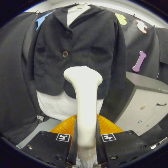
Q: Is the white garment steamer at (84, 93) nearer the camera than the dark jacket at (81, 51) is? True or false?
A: true
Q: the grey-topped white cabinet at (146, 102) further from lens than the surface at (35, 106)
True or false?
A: false
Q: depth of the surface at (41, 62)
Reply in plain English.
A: 27.6 cm.
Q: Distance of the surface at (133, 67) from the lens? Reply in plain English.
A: Looks like 72.2 cm.
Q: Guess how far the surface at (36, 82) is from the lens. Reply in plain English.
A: About 29.5 cm from the camera.
